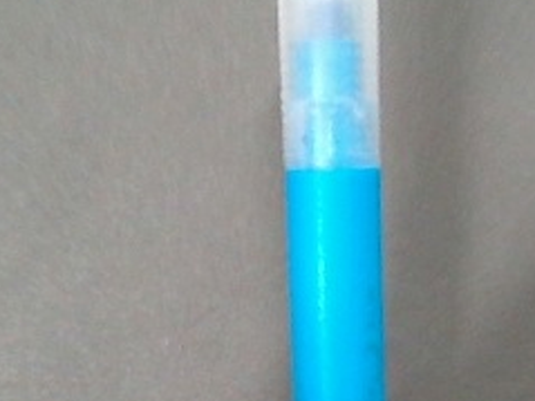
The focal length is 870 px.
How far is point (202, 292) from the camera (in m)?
0.178
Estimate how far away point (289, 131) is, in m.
0.136
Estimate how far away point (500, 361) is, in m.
0.185
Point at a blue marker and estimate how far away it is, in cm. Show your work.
Position in the image: (339, 316)
Endpoints: (290, 329), (384, 326)
Size in pixels = √((384 − 290)² + (329 − 326)²) = 94 px
Actual size ≈ 1.5 cm
Depth = focal length × actual size / size in pixels = 870 × 1.5 / 94 = 13.9 cm
